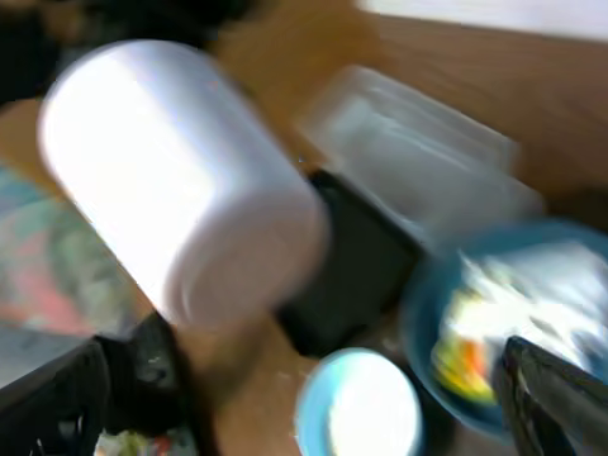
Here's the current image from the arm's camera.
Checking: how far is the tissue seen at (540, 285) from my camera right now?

Approximately 15.1 inches.

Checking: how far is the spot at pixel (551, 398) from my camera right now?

Approximately 2.9 inches.

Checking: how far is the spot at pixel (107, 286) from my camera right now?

Approximately 39.7 inches.

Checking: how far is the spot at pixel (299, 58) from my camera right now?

Approximately 39.8 inches.

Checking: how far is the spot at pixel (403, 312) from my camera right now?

Approximately 18.2 inches.

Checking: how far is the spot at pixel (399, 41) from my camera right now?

Approximately 32.4 inches.

